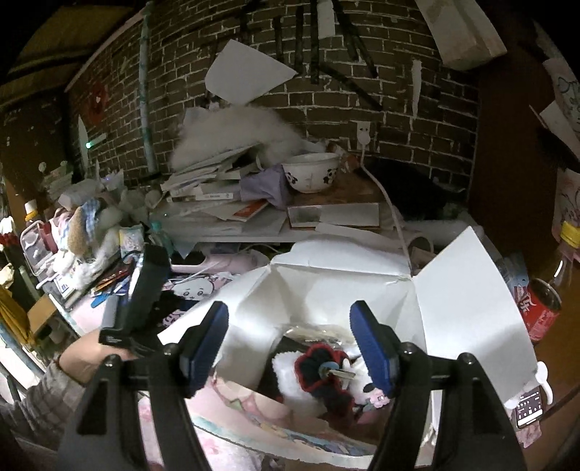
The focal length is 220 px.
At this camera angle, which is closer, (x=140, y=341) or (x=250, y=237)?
(x=140, y=341)

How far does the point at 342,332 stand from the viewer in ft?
0.75

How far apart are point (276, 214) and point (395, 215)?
0.776ft

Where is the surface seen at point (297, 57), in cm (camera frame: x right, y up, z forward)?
(2.3, 55.9, 48.1)

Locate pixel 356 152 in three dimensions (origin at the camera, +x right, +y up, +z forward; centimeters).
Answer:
(19.7, 27.6, 59.2)

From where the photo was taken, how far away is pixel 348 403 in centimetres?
13.7

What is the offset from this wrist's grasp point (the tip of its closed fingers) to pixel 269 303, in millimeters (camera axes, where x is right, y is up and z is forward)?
(-23, -23, 97)

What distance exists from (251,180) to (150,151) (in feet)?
1.98

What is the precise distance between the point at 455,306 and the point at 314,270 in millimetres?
141

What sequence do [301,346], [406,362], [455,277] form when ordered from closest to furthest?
[406,362], [455,277], [301,346]

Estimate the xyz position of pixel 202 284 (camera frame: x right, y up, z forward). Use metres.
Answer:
(-0.178, -0.079, 0.420)

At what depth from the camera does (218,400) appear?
5.13 inches

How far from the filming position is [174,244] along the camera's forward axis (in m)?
0.46

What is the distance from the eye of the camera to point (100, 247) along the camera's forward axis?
402 millimetres

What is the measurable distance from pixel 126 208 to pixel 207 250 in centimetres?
34.6

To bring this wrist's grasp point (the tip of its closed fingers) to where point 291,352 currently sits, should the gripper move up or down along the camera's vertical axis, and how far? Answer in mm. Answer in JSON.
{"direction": "down", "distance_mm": 63}

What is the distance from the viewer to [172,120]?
2.250 feet

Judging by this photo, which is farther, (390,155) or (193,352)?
(390,155)

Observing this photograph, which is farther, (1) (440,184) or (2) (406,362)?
(1) (440,184)

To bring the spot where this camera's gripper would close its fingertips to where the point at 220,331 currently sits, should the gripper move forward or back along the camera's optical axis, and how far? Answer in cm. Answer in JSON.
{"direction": "back", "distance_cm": 3.0}

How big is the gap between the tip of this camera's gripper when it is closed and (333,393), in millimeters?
88

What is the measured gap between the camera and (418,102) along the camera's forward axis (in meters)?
0.46

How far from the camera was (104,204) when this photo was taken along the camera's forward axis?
17.33 inches

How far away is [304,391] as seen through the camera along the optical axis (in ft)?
0.50

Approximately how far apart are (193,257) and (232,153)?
25.2cm

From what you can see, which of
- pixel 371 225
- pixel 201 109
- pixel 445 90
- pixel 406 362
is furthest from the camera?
pixel 201 109

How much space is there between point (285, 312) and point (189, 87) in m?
0.83
